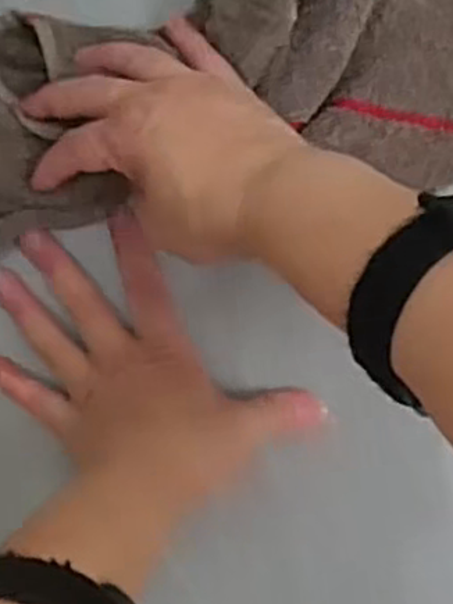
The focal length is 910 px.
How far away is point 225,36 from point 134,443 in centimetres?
19.4

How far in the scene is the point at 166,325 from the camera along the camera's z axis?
1.520 ft

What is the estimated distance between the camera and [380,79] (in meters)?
0.449

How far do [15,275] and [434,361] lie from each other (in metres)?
0.256

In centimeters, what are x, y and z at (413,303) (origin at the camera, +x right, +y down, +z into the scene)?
(5.8, 0.1, 28.6)

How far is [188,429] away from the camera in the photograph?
16.18 inches

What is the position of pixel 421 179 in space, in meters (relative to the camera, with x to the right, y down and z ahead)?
(0.095, -0.060, 0.451)

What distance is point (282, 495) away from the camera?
0.508m

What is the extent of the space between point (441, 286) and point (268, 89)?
0.632 feet

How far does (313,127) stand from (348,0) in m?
0.060

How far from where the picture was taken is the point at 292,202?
33.4 cm

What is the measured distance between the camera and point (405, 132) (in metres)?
0.447

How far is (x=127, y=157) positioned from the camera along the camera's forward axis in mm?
394

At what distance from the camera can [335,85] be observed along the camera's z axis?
444 millimetres

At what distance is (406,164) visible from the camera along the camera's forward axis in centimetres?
44.8

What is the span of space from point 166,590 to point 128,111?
10.24 inches

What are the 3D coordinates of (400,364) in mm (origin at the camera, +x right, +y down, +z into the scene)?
(57, 20, 297)
